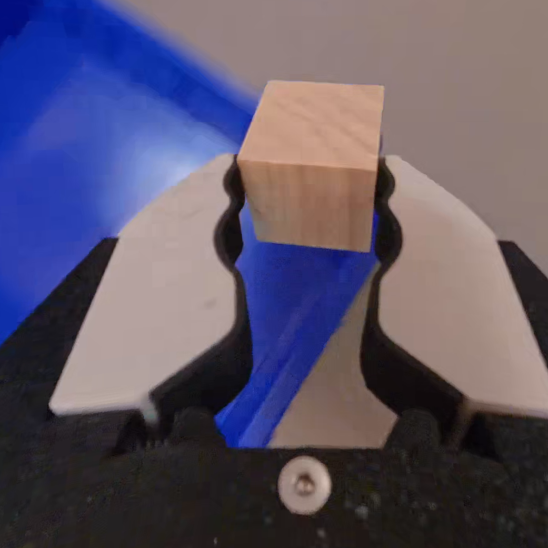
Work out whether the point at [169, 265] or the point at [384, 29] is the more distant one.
the point at [384, 29]
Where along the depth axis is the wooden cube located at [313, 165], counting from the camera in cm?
10.9 cm
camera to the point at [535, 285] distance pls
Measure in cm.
7.8 cm
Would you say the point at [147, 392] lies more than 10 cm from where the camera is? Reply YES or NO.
NO
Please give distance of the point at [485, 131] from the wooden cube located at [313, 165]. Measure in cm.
24.2 cm
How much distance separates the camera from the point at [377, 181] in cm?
11.7 cm
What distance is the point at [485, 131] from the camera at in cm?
28.6 cm
